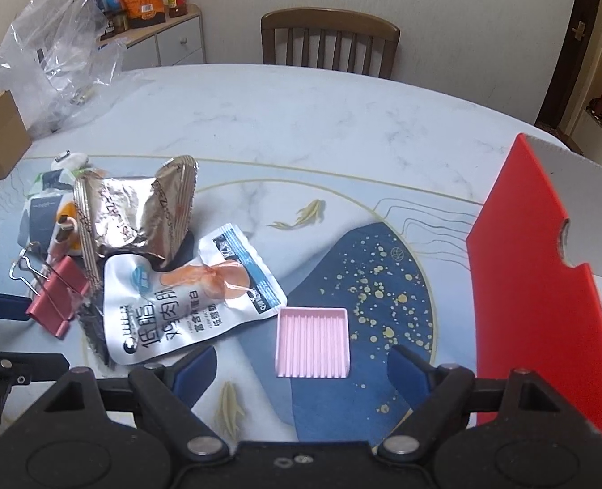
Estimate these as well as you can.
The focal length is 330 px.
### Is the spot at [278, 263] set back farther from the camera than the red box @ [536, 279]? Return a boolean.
true

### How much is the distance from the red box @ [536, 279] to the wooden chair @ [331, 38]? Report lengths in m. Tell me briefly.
About 1.111 meters, straight-line.

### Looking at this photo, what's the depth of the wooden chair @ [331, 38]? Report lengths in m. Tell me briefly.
Around 0.982 meters.

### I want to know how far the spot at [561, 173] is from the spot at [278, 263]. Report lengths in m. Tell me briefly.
Around 0.223 meters.

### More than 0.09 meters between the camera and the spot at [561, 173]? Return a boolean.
true

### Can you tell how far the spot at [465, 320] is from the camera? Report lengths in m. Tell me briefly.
Its depth is about 0.208 meters.

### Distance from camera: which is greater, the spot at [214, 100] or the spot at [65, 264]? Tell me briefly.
The spot at [214, 100], it's more distant.

